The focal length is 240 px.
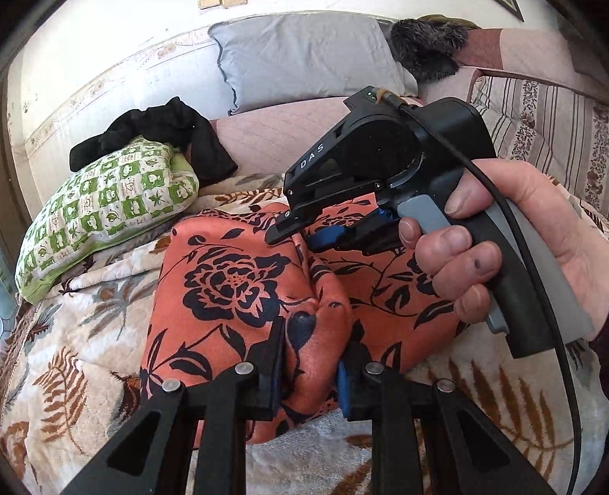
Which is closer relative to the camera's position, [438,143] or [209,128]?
[438,143]

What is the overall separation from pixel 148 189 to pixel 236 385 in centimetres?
40.3

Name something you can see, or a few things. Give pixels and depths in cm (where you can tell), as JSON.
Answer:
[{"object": "leaf-print blanket", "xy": [66, 344]}, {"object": "grey pillow", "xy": [307, 61], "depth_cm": 54.5}, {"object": "orange floral cloth", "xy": [229, 275]}, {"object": "black garment", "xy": [163, 127], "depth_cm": 44.6}]

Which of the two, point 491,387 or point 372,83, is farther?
point 372,83

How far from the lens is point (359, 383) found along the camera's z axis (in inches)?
2.83

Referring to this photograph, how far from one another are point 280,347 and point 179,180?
0.42 metres

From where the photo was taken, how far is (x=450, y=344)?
0.14 m

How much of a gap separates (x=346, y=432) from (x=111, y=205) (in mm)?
461

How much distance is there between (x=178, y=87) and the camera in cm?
58.0

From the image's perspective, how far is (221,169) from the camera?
1.555 ft

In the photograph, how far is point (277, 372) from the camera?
7.8 cm

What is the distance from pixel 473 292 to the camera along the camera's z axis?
79 mm

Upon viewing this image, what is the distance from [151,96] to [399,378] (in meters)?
0.93

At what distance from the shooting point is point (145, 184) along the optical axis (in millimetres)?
342

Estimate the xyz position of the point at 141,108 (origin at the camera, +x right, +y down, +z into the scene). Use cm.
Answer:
(-55.5, -48.8, 56.8)

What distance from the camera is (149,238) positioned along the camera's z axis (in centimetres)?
39.1

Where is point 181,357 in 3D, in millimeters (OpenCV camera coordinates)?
(-61, 53, 97)

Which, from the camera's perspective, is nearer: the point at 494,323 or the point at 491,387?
the point at 494,323
